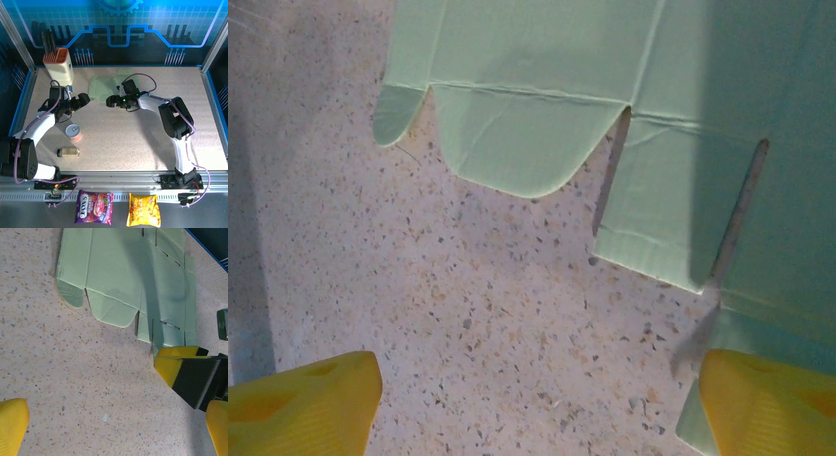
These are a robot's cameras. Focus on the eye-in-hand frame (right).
Pixel (485,217) is at a depth of 152 millimetres.
Looking through the camera, the paper box at (608,85) is about 124 millimetres away.
From where the picture was taken, pixel (334,76) is about 230 millimetres away.
Of pixel (559,57) and pixel (296,418), the more distant from the viewpoint is pixel (559,57).
In the depth comparison of pixel (287,44) and pixel (595,217), the closer one is pixel (595,217).
The real-world distance between the paper box at (608,85) and pixel (595,217) is approximately 44 millimetres.
